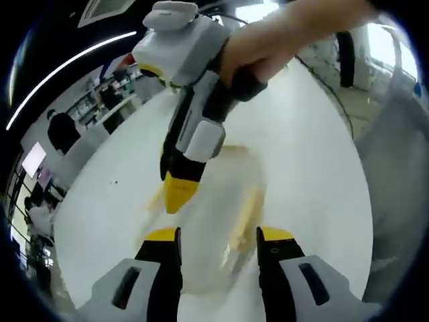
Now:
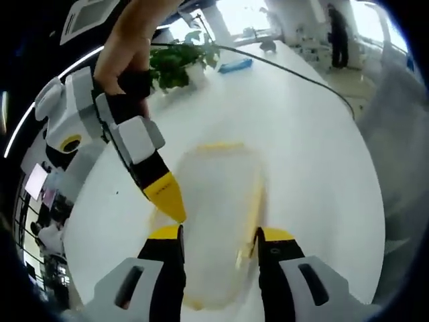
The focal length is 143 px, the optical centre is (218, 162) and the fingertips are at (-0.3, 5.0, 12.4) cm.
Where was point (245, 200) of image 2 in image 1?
[240, 199]
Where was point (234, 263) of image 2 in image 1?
[222, 254]
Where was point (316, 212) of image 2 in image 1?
[309, 216]
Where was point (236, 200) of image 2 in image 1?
[233, 199]
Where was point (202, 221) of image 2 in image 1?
[197, 216]
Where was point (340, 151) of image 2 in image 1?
[337, 164]
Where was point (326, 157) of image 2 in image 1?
[323, 168]
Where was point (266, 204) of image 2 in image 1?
[262, 204]
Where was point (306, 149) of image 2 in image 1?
[305, 158]
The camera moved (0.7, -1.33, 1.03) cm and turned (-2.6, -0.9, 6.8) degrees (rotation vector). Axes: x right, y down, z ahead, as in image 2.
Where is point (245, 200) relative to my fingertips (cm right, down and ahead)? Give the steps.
Match in image 1: (240, 199)
Lens distortion: small
Corrected for the turn = (240, 199) rotated by (2.6, 0.9, -6.8) degrees = (246, 189)
Shift in y = 189 − 200 = -11 px
Pixels from centre = 189 − 162 = 27 px
Depth = (focal length × move down − pixels from centre × move ahead) ÷ shift = (143 × (-1.33) − 27 × 1.03) ÷ (-11) = (-190.19 − 27.81) ÷ (-11) = -218 ÷ (-11) = 19.8 cm
Right of the camera ≈ 3.9 cm
Down from the camera ≈ 5.5 cm
Offset = (right, down, depth) − fingertips = (3.9, 5.5, 19.8) − (-0.3, 5.0, 12.4) = (4.2, 0.5, 7.4) cm
Would the fingertips close on that exact spot? no
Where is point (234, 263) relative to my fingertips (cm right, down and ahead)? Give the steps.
Match in image 1: (222, 254)
Lens distortion: too large to triangulate
Depth by eye ≈ 14.3 cm
Right of the camera ≈ 1.9 cm
Down from the camera ≈ 12.4 cm
Offset = (right, down, depth) − fingertips = (1.9, 12.4, 14.3) − (-0.3, 5.0, 12.4) = (2.2, 7.4, 1.9) cm
Would the fingertips close on that exact spot? no
